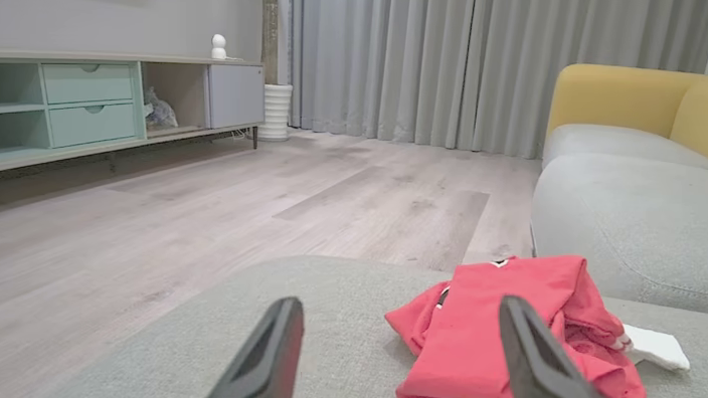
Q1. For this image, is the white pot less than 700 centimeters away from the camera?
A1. Yes

